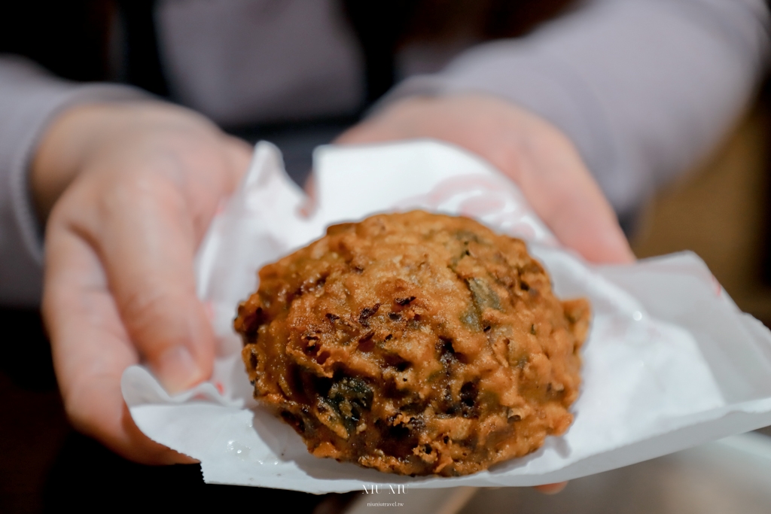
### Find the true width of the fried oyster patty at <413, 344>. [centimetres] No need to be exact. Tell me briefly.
My estimate is 9 centimetres.

